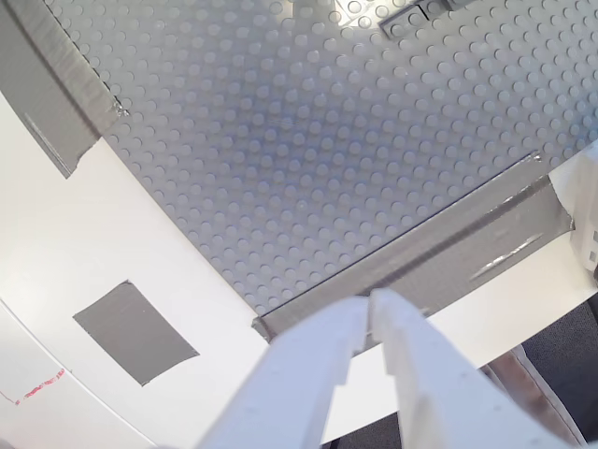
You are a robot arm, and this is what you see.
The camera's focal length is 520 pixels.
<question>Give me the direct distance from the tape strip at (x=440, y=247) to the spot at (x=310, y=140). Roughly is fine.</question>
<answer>78 mm</answer>
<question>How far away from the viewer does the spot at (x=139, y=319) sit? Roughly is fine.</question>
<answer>244 mm</answer>
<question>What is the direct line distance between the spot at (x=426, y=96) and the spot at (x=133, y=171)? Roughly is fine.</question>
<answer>128 mm</answer>
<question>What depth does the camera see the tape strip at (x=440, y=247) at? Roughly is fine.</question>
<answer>230 mm</answer>
